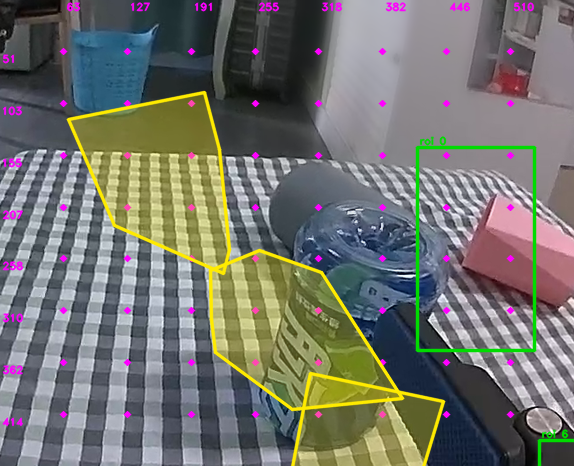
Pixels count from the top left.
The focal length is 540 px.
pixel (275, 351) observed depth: 25.9 centimeters
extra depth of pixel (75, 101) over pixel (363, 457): 175.6 centimeters
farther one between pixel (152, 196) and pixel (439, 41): pixel (439, 41)
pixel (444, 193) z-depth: 56.5 centimeters
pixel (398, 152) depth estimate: 141.9 centimeters
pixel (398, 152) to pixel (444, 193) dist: 88.0 centimeters
